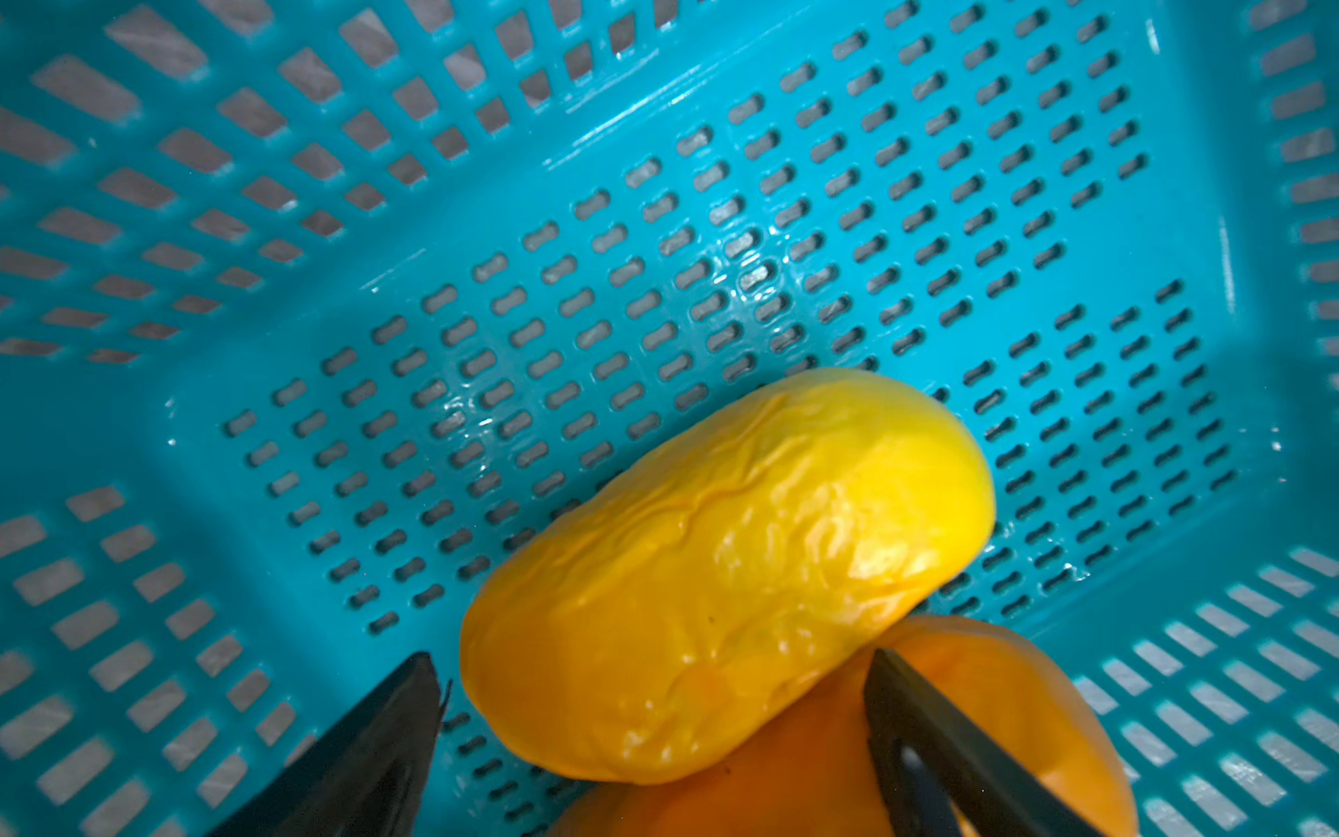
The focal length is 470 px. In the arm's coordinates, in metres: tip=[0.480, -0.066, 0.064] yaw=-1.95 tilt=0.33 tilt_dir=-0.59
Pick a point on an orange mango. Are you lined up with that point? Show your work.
Orange mango: at (817, 782)
Going straight down, the gripper lands at: (655, 675)
Gap right in the image ≈ 0.029 m
Gap up in the image ≈ -0.012 m
Image right, in the arm's axes = (cos(yaw), sin(yaw)) = (cos(-1.95), sin(-1.95)) = (-0.370, -0.929)
Image up, in the arm's axes = (-sin(yaw), cos(yaw)) = (0.929, -0.370)
Move = gap right * image right + gap up * image up = 0.029 * (-0.370, -0.929) + (-0.012) * (0.929, -0.370) = (-0.022, -0.023) m
Goal = tip + move = (0.480, -0.066) + (-0.022, -0.023) = (0.458, -0.089) m
Length of the move = sqrt((-0.022)^2 + (-0.023)^2) = 0.032 m
Lined up (within 0.02 m)? 0.032 >= 0.02, so no
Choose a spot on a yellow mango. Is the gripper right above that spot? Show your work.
Yellow mango: at (723, 573)
Going straight down, the gripper lands at: (655, 675)
Gap right in the image ≈ 0.012 m
Gap up in the image ≈ 0.023 m
Image right, in the arm's axes = (cos(yaw), sin(yaw)) = (cos(-1.95), sin(-1.95)) = (-0.370, -0.929)
Image up, in the arm's axes = (-sin(yaw), cos(yaw)) = (0.929, -0.370)
Move = gap right * image right + gap up * image up = 0.012 * (-0.370, -0.929) + 0.023 * (0.929, -0.370) = (0.017, -0.020) m
Goal = tip + move = (0.480, -0.066) + (0.017, -0.020) = (0.497, -0.086) m
Length of the move = sqrt(0.017^2 + (-0.020)^2) = 0.026 m
Lined up (within 0.02 m)? 0.026 >= 0.02, so no
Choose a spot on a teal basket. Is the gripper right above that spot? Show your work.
Teal basket: at (653, 252)
Going straight down, the gripper lands at: (655, 675)
Gap right in the image ≈ 0.003 m
Gap up in the image ≈ 0.084 m
Image right, in the arm's axes = (cos(yaw), sin(yaw)) = (cos(-1.95), sin(-1.95)) = (-0.370, -0.929)
Image up, in the arm's axes = (-sin(yaw), cos(yaw)) = (0.929, -0.370)
Move = gap right * image right + gap up * image up = 0.003 * (-0.370, -0.929) + 0.084 * (0.929, -0.370) = (0.077, -0.034) m
Goal = tip + move = (0.480, -0.066) + (0.077, -0.034) = (0.557, -0.100) m
Length of the move = sqrt(0.077^2 + (-0.034)^2) = 0.084 m
Lined up (within 0.02 m)? 0.084 >= 0.02, so no
